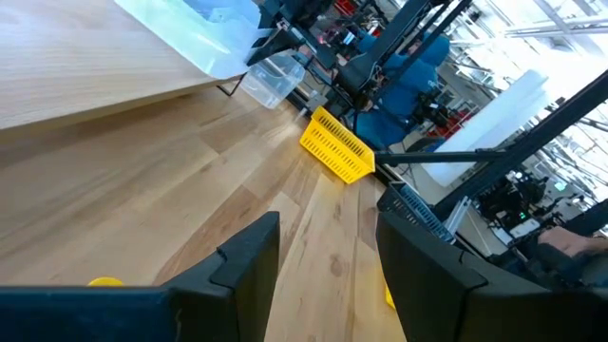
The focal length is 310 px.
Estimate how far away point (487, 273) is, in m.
0.065
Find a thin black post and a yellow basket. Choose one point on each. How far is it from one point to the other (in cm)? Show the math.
Thin black post: pixel (592, 95), depth ≈ 58.3 cm
Yellow basket: pixel (330, 142), depth ≈ 56.4 cm
Gap across the image ≈ 51.2 cm
Depth gap = 58.3 − 56.4 = 1.9 cm
Distance = √(gap across the image² + depth gap²) = √(51.2² + 1.9²) = 51.2 cm
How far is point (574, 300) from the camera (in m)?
0.039
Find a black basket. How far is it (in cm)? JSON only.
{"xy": [400, 200], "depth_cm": 59.2}
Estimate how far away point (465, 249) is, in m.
0.808
